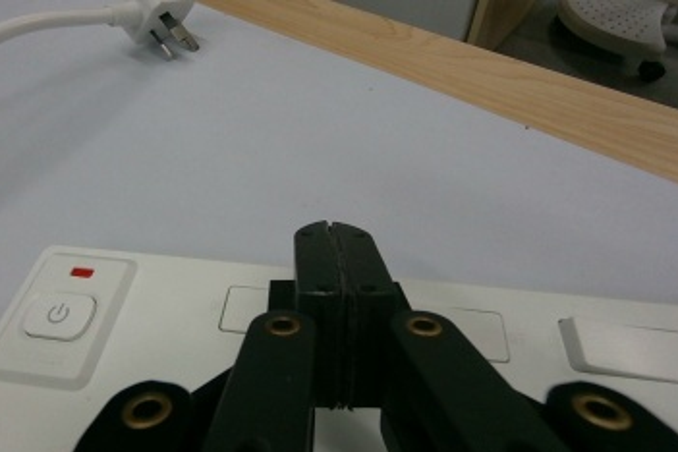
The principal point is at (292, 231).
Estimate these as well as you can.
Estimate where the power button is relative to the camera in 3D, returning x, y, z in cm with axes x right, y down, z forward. -6.3, 2.2, 11.3
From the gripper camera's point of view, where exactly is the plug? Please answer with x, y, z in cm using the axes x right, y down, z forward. -7.2, -11.7, 23.5
